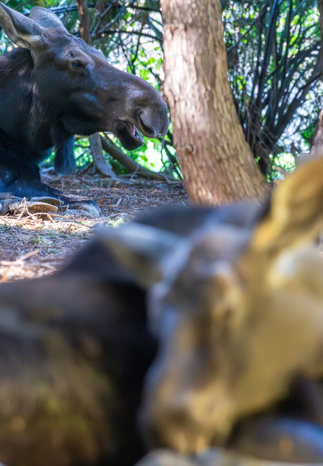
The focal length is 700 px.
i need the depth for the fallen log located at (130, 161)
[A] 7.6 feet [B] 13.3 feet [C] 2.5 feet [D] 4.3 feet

B

